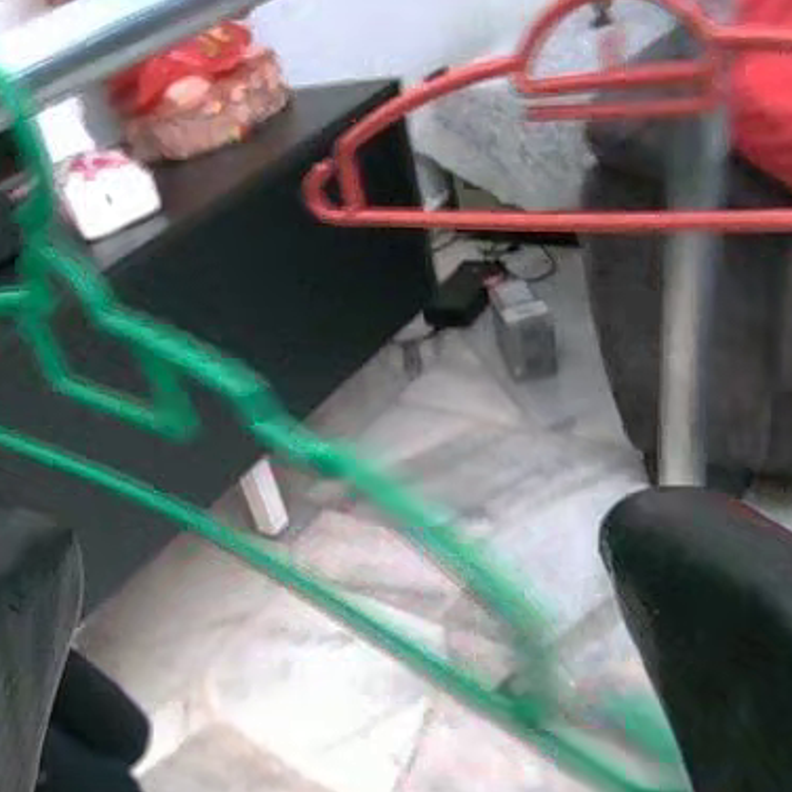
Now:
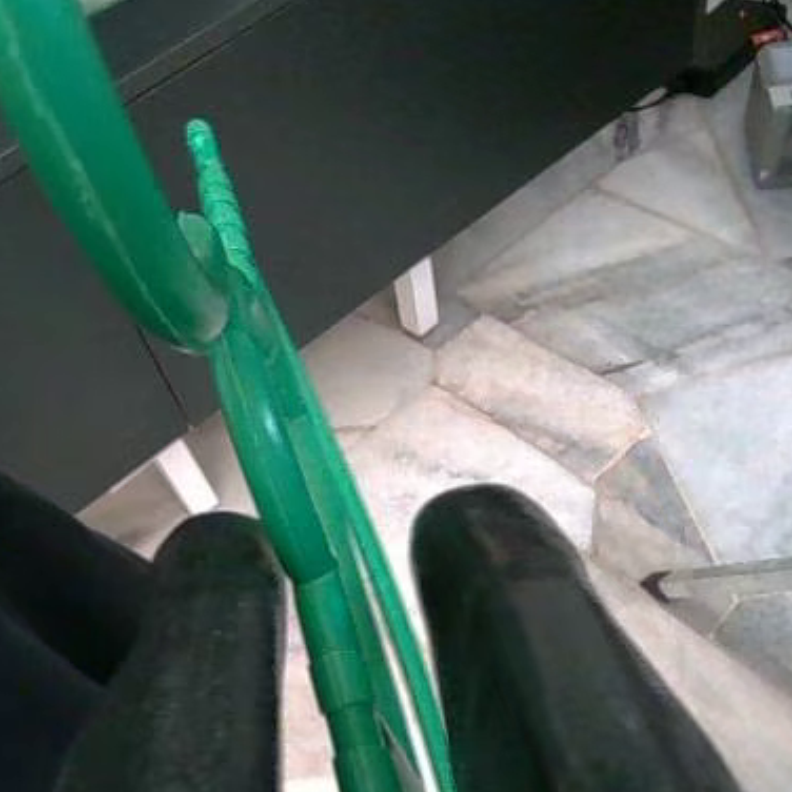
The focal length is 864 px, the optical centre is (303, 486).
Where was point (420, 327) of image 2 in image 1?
[274, 528]
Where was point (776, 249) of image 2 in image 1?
[540, 421]
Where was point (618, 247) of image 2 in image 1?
[422, 441]
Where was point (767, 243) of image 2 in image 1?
[533, 418]
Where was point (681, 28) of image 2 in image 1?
[419, 275]
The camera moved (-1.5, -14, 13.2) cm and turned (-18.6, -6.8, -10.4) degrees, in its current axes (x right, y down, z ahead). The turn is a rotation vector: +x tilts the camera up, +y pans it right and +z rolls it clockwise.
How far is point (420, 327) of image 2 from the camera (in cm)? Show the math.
Same point in image 1: (274, 528)
Lens distortion: small
Without the rotation = (274, 528) rotated by (18.6, 6.8, 10.4) degrees = (397, 246)
Parallax in y = 246 - 327 = -81 px
Pixels from centre = 246 - 486 = -240 px
Depth = (focal length × move down - pixels from centre × move ahead) / parallax = (864 × (-14) - (-240) × 13.2) / (-81) = (-12096 - (-3168)) / (-81) = -8928 / (-81) = 110.2 cm
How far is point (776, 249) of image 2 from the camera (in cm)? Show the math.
Same point in image 1: (540, 421)
Lens distortion: small
Without the rotation = (540, 421) rotated by (18.6, 6.8, 10.4) degrees = (714, 174)
Parallax in y = 174 - 249 = -75 px
Pixels from centre = 174 - 486 = -312 px
Depth = (focal length × move down - pixels from centre × move ahead) / parallax = (864 × (-14) - (-312) × 13.2) / (-75) = (-12096 - (-4118.4)) / (-75) = -7977.6 / (-75) = 106.4 cm
